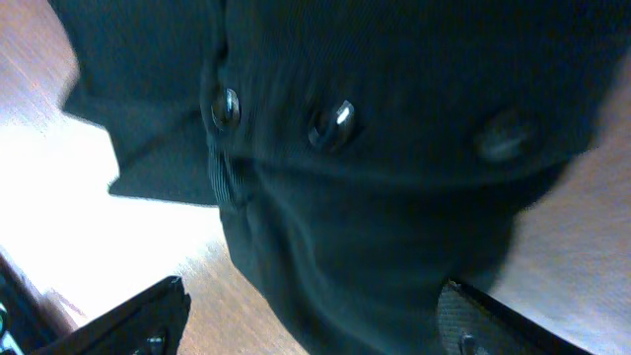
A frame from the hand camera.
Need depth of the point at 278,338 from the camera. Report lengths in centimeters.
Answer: 20.0 centimeters
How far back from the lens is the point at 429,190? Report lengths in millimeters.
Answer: 123 millimeters
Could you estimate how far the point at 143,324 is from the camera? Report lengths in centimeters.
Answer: 7.1 centimeters
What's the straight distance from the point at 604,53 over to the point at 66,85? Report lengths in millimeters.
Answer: 319 millimeters
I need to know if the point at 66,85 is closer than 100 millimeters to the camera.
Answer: no
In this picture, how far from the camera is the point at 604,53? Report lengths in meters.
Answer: 0.106 meters
